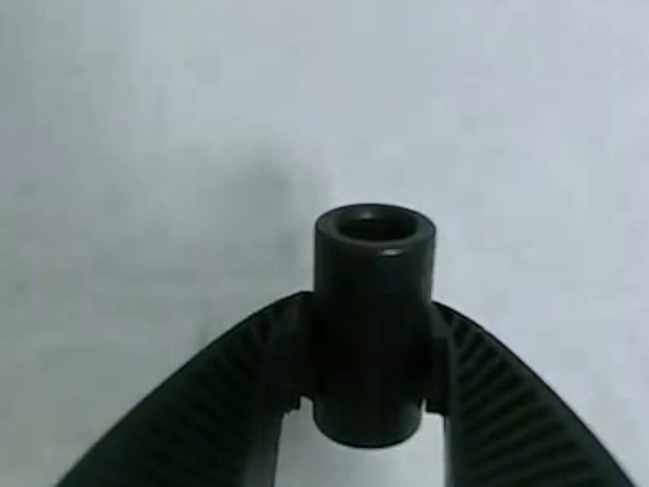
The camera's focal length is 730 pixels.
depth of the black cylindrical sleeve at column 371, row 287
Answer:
4.6 inches
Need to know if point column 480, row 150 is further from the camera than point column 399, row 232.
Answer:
yes
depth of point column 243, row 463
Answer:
3.7 inches
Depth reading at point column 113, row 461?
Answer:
3.7 inches
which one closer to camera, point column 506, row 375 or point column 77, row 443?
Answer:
point column 506, row 375
